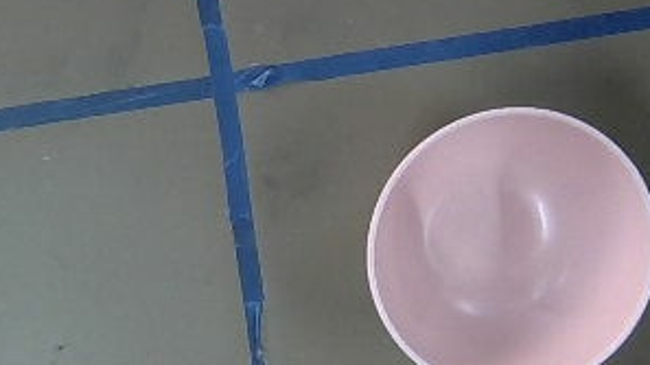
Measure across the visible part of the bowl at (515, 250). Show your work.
True span ≈ 12.0 cm
Opposite edges: (408, 355), (617, 147)
Span in pixels = √((617 - 408)² + (355 - 147)²) = 295 px
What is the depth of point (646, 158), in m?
0.465
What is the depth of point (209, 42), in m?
0.453
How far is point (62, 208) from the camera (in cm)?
46.2
